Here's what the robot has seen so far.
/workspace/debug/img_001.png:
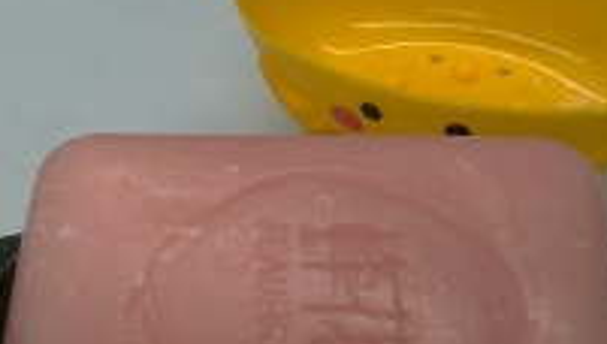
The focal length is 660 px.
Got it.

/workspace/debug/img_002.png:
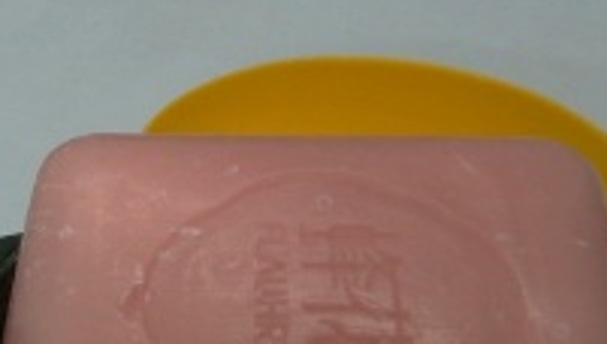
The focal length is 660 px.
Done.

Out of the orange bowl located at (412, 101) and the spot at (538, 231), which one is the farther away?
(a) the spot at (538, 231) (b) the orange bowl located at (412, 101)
(b) the orange bowl located at (412, 101)
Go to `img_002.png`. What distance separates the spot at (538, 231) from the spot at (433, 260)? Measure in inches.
0.6 inches.
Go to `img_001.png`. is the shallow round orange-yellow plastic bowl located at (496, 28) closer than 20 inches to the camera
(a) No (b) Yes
(b) Yes
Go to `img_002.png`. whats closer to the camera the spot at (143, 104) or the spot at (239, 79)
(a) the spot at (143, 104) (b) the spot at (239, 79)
(b) the spot at (239, 79)
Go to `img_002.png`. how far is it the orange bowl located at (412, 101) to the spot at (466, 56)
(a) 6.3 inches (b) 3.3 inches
(b) 3.3 inches
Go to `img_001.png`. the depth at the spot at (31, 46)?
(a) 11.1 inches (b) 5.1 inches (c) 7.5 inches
(a) 11.1 inches
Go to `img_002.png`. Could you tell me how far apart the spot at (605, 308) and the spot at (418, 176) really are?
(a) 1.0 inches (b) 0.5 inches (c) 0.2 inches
(a) 1.0 inches
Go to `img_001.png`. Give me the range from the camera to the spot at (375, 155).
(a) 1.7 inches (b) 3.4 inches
(b) 3.4 inches
